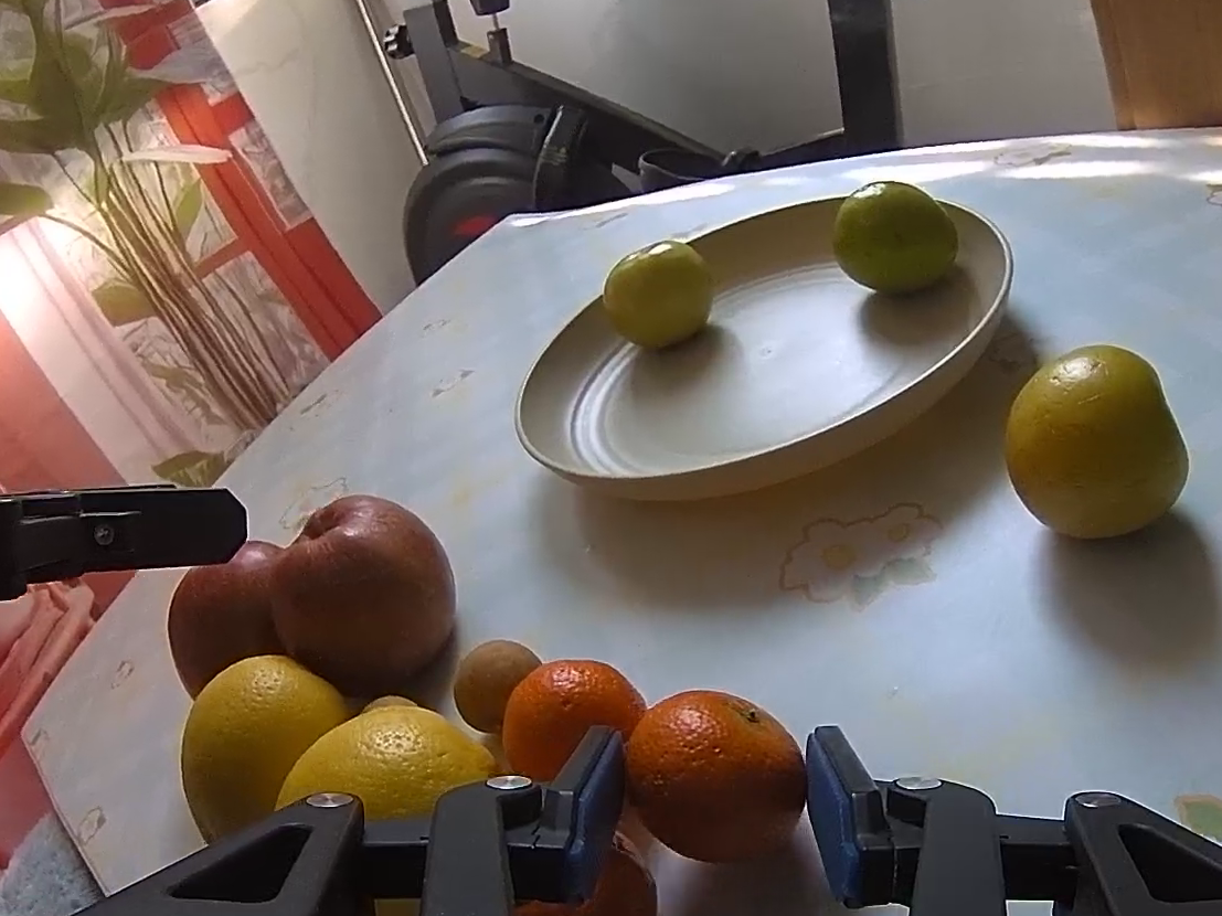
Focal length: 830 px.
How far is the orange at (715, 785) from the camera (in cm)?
14.2
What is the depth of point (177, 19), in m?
0.646
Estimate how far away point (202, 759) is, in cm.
20.1
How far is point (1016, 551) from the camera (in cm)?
20.9
